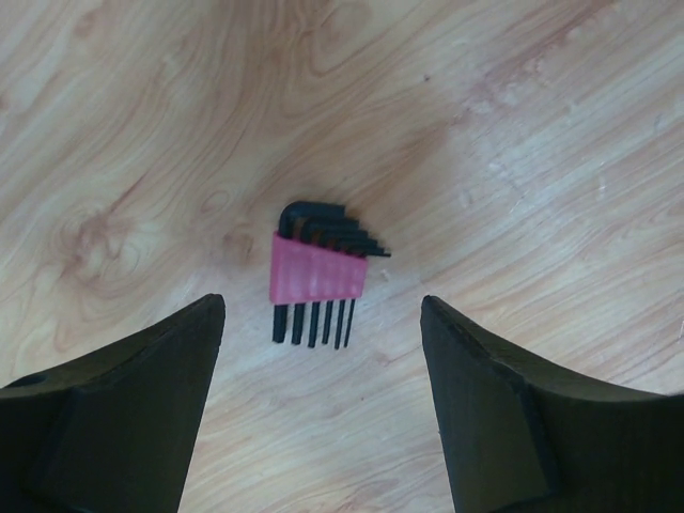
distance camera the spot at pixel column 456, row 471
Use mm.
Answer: 109 mm
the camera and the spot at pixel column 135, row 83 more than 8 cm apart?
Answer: yes
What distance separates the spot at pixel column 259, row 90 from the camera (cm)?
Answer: 13.3 cm
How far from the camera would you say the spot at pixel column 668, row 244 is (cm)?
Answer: 14.6 cm
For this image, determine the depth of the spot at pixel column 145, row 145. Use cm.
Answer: 14.3 cm
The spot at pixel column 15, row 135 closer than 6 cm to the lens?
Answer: no
